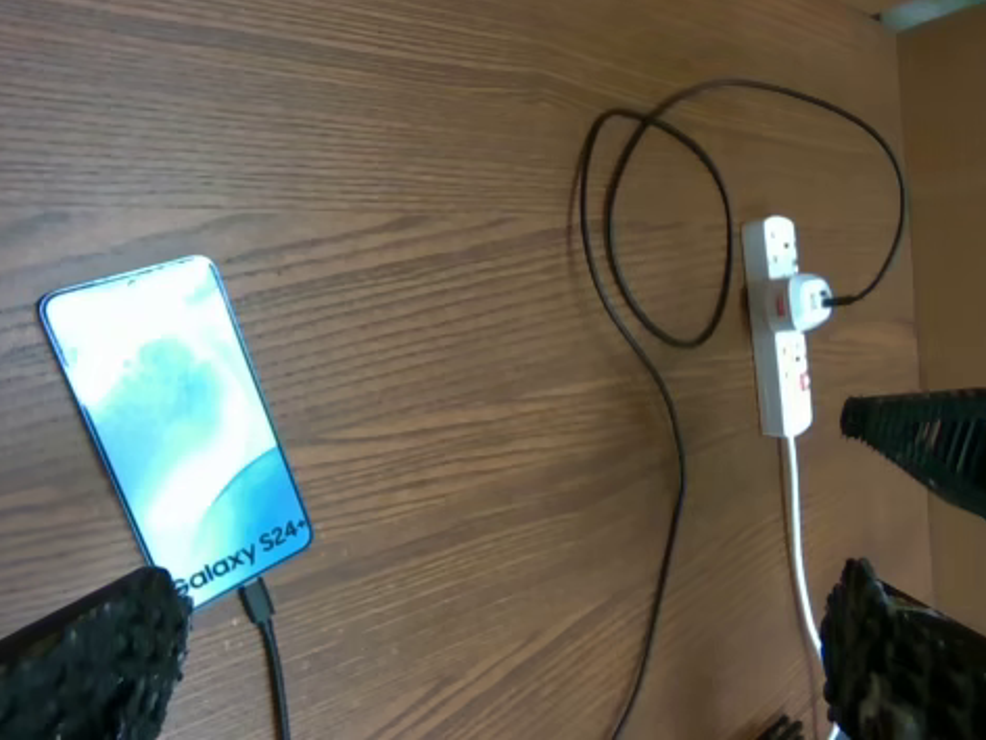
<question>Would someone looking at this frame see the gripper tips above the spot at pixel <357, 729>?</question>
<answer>yes</answer>
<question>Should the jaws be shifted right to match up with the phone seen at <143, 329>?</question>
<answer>no</answer>
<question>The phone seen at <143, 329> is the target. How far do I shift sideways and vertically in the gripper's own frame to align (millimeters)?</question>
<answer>168 millimeters left, then 48 millimeters down</answer>
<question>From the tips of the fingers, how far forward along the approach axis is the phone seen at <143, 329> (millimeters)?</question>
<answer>212 millimeters</answer>
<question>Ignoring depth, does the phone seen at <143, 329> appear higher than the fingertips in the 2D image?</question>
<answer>yes</answer>
